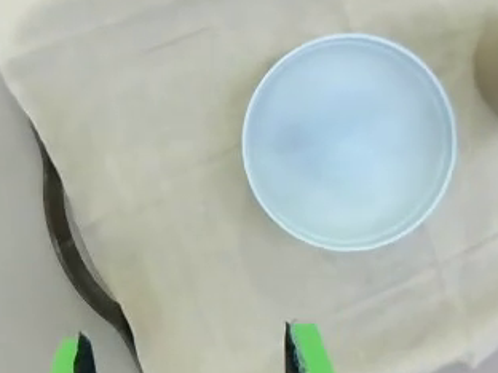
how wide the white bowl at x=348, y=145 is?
12.1 cm

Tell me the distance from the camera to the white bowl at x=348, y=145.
33.1 cm

